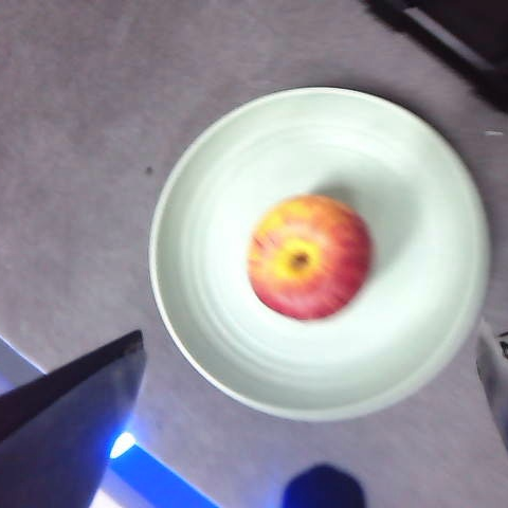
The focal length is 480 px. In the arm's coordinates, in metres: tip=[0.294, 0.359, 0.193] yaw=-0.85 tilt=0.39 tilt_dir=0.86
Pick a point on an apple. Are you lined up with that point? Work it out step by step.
Apple: pixel (309, 257)
Going straight down, the gripper lands at: (327, 305)
Offset right in the image ≈ -0.009 m
Offset up in the image ≈ 0.025 m
Image right, in the arm's axes = (cos(yaw), sin(yaw)) = (cos(-0.85), sin(-0.85)) = (0.660, -0.751)
Image up, in the arm's axes = (-sin(yaw), cos(yaw)) = (0.751, 0.660)
Move = offset right * image right + offset up * image up = -0.009 * (0.660, -0.751) + 0.025 * (0.751, 0.660) = (0.013, 0.023) m
Target = tip + move = (0.294, 0.359) + (0.013, 0.023) = (0.307, 0.382) m
Length of the move = sqrt(0.013^2 + 0.023^2) = 0.026 m
Lined up (within 0.02 m)? 0.026 >= 0.02, so no
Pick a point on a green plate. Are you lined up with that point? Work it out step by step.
Green plate: pixel (213, 180)
Going straight down, the gripper lands at: (327, 305)
Offset right in the image ≈ -0.073 m
Offset up in the image ≈ 0.072 m
Image right, in the arm's axes = (cos(yaw), sin(yaw)) = (cos(-0.85), sin(-0.85)) = (0.660, -0.751)
Image up, in the arm's axes = (-sin(yaw), cos(yaw)) = (0.751, 0.660)
Move = offset right * image right + offset up * image up = -0.073 * (0.660, -0.751) + 0.072 * (0.751, 0.660) = (0.006, 0.102) m
Target = tip + move = (0.294, 0.359) + (0.006, 0.102) = (0.300, 0.461) m
Length of the move = sqrt(0.006^2 + 0.102^2) = 0.102 m
Lined up (within 0.02 m)? 0.102 >= 0.02, so no
